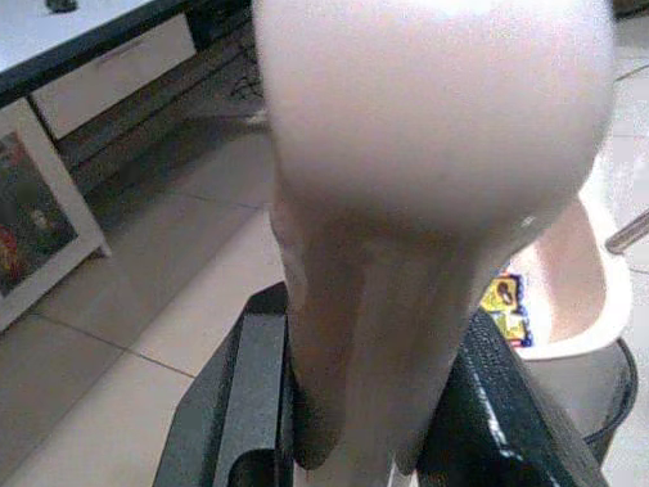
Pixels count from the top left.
The range from the camera to the surface at [249, 327] is 7 centimeters.
Relative to the camera, the surface at [569, 237] sits at a depth of 50 centimeters.
The depth of the surface at [70, 252] is 123 centimeters.
The scene depth at the surface at [393, 424] is 7 centimeters.
The range from the camera to the surface at [512, 377] is 6 centimeters.
